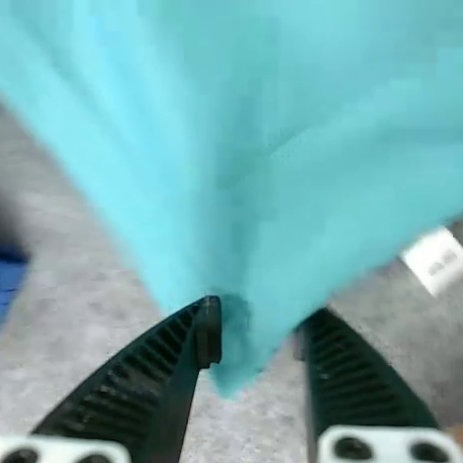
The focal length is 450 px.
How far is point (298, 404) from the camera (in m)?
0.15
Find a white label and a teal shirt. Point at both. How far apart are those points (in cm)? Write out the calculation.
White label: pixel (437, 261), depth ≈ 13.2 cm
Teal shirt: pixel (308, 148), depth ≈ 12.4 cm
Offset across the image ≈ 5.0 cm
Depth offset = 13.2 - 12.4 = 0.8 cm
Straight-line distance = √(offset across the image² + depth offset²) = √(5.0² + 0.8²) = 5.1 cm
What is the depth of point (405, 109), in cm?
11.7
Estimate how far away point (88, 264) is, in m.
0.15
